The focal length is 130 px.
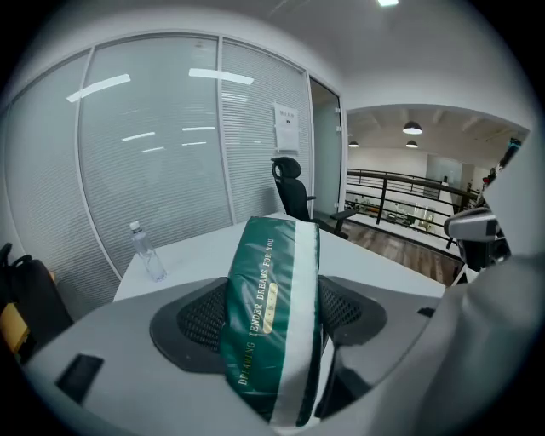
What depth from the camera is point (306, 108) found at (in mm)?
1224

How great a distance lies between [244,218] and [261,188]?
32.1 centimetres

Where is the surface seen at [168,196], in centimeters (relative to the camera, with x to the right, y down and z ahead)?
(-70.9, -14.4, 75.2)

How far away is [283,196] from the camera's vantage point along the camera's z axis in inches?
44.52

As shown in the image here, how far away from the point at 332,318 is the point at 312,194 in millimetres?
1693

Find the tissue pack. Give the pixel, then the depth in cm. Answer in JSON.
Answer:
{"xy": [271, 306], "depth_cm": 7.0}

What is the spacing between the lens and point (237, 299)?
75 mm

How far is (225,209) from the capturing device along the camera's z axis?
1.031 metres

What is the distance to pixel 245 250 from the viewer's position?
0.321 ft

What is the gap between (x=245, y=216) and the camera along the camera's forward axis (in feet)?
3.817

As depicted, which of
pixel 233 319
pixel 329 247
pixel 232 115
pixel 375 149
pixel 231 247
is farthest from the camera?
pixel 375 149

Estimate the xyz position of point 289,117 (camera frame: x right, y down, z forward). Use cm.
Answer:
(20.4, -104.4, 113.7)

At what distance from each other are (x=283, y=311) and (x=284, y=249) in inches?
1.69

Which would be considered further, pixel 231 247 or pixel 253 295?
pixel 231 247

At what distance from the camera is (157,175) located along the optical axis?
67.3 centimetres

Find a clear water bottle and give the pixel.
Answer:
[146,253]

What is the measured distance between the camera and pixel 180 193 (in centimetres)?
79.7

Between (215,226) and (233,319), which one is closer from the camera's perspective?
(233,319)

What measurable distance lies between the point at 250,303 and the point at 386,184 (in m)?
2.577
